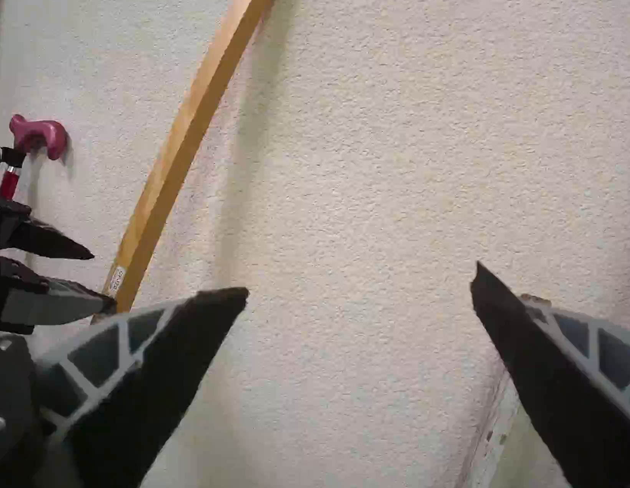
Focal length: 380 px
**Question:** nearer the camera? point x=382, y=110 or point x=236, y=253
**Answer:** point x=382, y=110

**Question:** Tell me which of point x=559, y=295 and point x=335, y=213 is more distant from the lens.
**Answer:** point x=335, y=213

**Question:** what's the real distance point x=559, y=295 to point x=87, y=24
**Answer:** 554 millimeters

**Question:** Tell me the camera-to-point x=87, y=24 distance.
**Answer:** 395 millimeters

